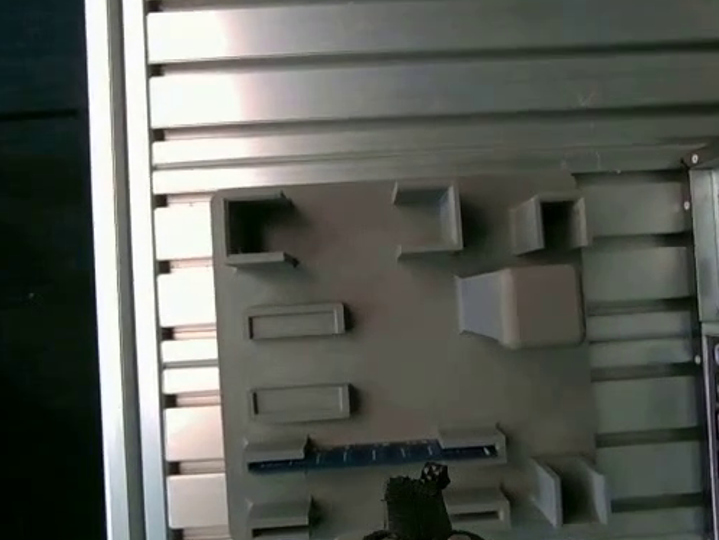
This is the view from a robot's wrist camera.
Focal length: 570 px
how far away is the grey holder plate seen at (x=378, y=358) from pixel (x=324, y=468) 7.0 centimetres.
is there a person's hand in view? No
How far from pixel (x=290, y=198) is pixel (x=393, y=376)? 12.0 centimetres.
Determine the distance from pixel (x=429, y=104) to pixel (x=534, y=471). 22.4 centimetres.
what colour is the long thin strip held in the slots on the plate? Blue
Let me know the depth of the grey holder plate seen at (x=378, y=358). 33.4 centimetres.
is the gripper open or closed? Can't tell, the jaws aren't clearly visible
